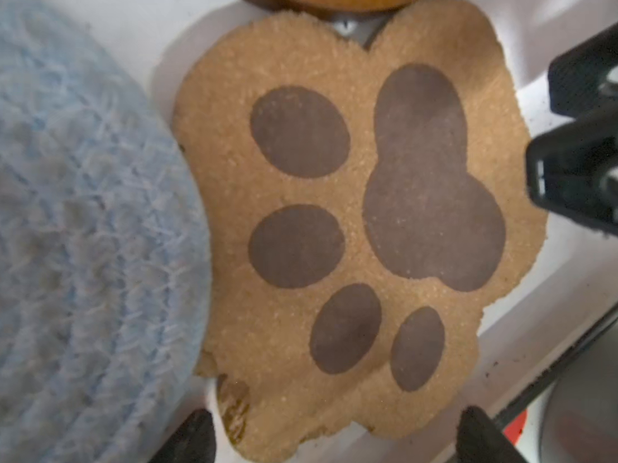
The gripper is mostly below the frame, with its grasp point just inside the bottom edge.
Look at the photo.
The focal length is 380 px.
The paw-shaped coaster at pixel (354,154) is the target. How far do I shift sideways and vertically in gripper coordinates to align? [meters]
Move 0.005 m right and 0.058 m up.
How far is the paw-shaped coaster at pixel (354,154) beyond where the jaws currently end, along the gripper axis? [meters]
0.032 m or so.
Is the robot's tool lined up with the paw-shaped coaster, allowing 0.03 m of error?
no
